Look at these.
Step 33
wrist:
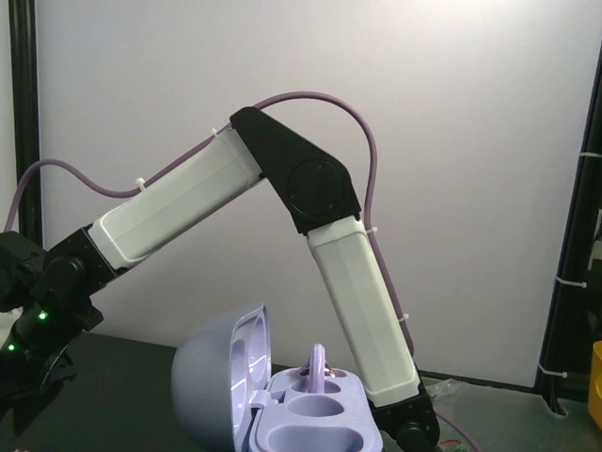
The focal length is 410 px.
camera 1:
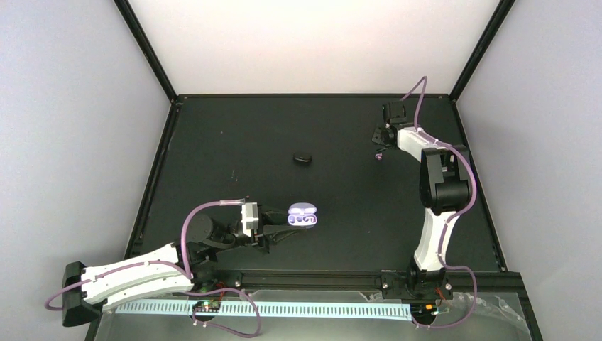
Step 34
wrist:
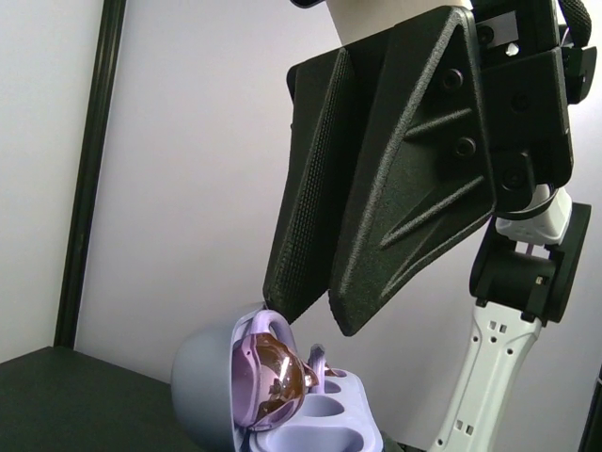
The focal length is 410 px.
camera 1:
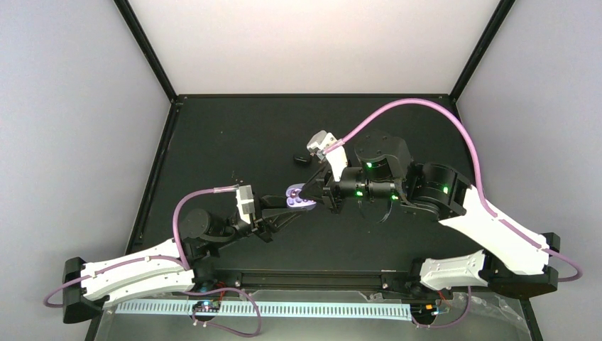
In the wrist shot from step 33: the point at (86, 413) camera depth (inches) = 23
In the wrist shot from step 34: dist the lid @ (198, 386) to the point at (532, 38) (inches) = 5
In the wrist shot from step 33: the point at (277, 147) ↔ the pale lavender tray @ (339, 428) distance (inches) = 12
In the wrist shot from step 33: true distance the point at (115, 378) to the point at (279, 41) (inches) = 24
